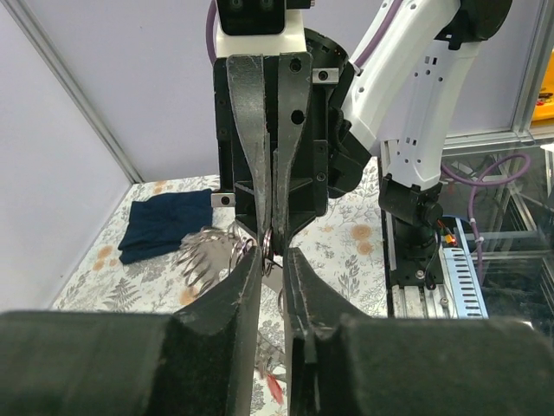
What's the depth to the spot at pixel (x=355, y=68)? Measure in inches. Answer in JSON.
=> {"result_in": 12.4}
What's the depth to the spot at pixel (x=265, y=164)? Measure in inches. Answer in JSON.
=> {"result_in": 6.6}
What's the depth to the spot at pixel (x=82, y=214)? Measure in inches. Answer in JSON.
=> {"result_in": 33.8}
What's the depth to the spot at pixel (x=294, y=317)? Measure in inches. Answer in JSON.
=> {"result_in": 3.0}
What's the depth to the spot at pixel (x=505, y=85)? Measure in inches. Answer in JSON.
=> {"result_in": 27.5}
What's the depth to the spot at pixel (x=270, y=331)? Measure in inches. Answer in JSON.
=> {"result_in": 21.9}
